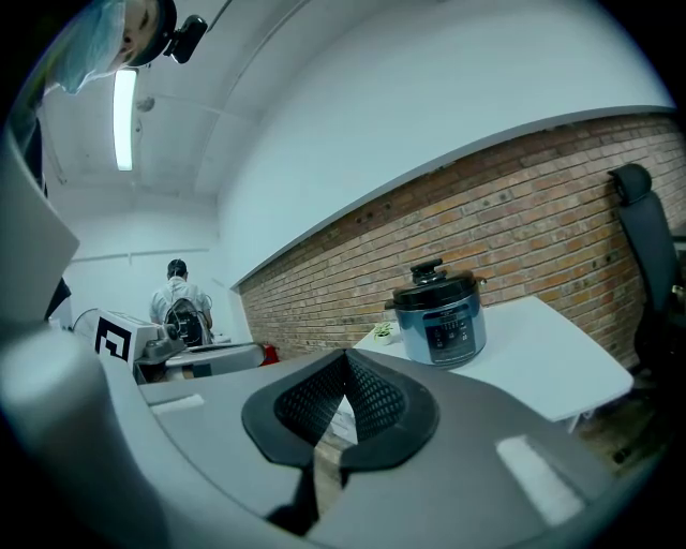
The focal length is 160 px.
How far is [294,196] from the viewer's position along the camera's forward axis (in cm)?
106.0

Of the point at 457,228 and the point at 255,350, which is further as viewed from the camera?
the point at 457,228

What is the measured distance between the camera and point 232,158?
1897 mm

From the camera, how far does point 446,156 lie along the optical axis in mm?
523

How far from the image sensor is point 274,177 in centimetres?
119.9

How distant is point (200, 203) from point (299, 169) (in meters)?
2.639

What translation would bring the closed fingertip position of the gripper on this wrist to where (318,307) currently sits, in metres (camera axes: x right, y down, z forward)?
(-0.195, 0.228, 1.113)

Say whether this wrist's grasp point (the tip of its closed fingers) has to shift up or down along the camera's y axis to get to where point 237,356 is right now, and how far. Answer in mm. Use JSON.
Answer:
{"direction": "down", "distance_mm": 28}

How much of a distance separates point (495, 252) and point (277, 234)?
1.393 meters

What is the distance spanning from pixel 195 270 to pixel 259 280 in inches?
53.60

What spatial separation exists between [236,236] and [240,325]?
1397 millimetres

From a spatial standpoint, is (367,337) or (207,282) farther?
(207,282)

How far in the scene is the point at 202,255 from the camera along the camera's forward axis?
2117 mm

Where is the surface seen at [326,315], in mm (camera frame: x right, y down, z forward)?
(-140, 337, 1181)

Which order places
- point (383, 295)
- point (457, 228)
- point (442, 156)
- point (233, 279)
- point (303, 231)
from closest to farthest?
point (442, 156) → point (457, 228) → point (383, 295) → point (303, 231) → point (233, 279)

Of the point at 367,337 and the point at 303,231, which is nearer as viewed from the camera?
the point at 367,337

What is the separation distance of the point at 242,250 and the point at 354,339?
1.603 m

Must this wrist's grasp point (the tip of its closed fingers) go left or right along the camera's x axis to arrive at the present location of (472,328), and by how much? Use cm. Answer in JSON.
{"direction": "right", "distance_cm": 30.1}

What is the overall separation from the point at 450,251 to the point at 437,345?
50.9cm

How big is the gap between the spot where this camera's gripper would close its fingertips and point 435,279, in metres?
0.392

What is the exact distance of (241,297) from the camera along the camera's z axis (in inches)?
90.57

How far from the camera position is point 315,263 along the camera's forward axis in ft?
3.912

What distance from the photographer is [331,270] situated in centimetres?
110.5

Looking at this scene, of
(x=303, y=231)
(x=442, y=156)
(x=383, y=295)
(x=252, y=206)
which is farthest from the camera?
(x=252, y=206)

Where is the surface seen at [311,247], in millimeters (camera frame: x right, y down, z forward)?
(-255, -178, 1201)

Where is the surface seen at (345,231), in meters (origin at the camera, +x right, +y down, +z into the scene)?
(0.003, -0.251, 1.004)

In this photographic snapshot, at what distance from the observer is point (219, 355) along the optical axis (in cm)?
11.9
